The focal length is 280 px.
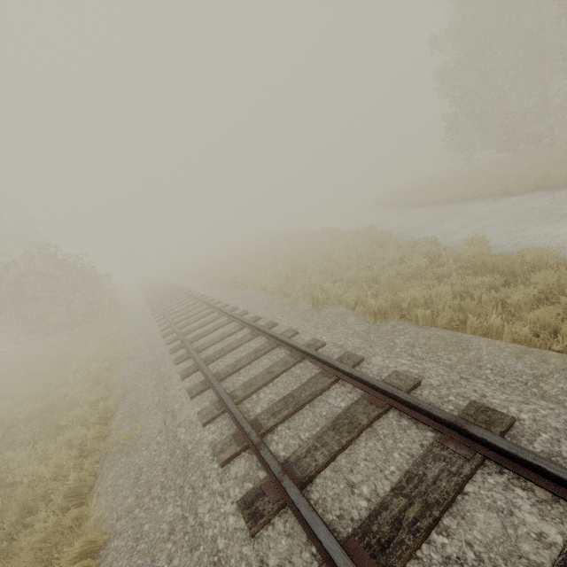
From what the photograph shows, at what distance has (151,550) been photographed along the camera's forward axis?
2.94 metres

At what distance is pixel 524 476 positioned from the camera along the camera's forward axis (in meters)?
2.20

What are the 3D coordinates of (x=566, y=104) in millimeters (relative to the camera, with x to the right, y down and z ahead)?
(22028, -13961, 22062)

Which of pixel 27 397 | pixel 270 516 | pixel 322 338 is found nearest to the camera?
pixel 270 516

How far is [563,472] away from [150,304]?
60.6 ft

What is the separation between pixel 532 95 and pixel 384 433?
2975cm

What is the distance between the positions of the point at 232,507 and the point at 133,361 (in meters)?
7.25

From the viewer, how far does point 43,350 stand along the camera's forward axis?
17.5 metres

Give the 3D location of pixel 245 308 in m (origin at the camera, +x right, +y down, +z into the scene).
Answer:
(-1.25, 0.84, 9.40)

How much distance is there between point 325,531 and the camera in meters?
2.19

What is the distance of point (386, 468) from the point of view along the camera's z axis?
2.72 meters

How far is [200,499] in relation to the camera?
3188 mm

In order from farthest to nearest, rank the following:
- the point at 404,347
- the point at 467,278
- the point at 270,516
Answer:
the point at 467,278 > the point at 404,347 > the point at 270,516

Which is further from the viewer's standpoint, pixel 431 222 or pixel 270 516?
pixel 431 222

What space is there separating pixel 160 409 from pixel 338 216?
34372 millimetres

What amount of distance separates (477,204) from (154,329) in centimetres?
1705

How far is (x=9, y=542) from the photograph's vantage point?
4.29m

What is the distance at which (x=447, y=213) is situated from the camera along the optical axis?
15719 millimetres

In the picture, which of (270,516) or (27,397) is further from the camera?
(27,397)

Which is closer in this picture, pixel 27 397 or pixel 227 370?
pixel 227 370

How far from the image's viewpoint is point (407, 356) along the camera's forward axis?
4.33 m
